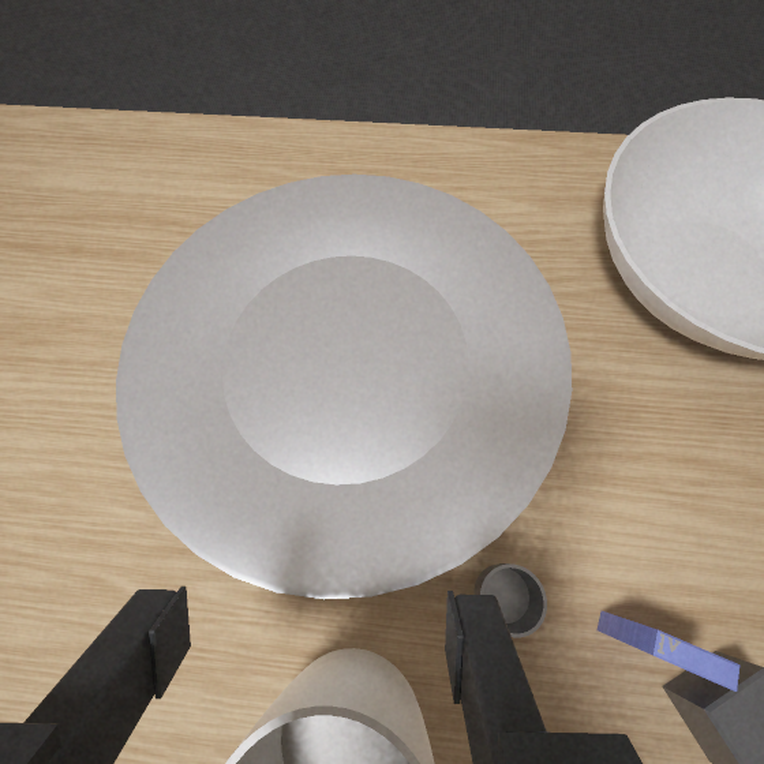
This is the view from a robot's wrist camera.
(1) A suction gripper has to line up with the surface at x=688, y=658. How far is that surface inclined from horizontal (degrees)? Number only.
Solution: 0
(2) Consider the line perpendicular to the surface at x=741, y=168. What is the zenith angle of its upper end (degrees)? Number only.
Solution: 50
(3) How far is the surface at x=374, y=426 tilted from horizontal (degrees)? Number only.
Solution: 0
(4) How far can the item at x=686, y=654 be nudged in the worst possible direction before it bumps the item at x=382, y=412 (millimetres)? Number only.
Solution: 61
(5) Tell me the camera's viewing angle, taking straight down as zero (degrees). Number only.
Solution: 20
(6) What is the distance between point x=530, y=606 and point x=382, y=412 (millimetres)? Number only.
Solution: 124
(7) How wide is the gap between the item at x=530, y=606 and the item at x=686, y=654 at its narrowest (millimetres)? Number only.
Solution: 32
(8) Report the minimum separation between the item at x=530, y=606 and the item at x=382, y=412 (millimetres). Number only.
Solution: 9
